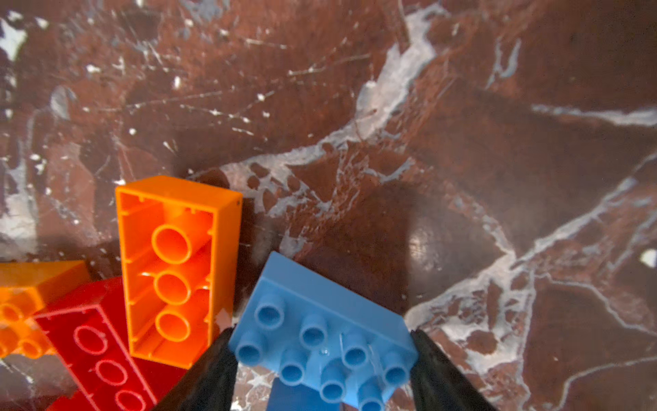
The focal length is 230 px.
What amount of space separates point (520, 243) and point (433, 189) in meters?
0.040

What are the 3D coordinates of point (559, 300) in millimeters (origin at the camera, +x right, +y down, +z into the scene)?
(98, 36, 94)

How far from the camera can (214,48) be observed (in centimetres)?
7.7

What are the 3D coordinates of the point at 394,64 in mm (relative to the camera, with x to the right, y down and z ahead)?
(24, -43, 74)

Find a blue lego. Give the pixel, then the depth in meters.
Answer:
[320, 320], 0.076 meters

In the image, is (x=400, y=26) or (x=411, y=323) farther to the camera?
(x=411, y=323)

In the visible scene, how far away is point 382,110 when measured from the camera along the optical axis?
0.079 meters

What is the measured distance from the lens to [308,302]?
0.076m

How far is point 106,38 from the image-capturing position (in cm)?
7.9

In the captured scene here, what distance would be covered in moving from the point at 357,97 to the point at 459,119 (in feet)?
0.114

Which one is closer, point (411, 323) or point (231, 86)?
point (231, 86)

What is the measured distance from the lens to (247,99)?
0.081 meters

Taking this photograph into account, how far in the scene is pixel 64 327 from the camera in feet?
0.311

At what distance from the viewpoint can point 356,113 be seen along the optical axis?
7.9cm

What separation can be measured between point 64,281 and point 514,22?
0.189 metres

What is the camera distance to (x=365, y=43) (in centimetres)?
7.3

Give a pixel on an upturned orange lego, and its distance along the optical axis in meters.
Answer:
[178, 263], 0.076 meters

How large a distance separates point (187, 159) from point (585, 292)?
16.4cm
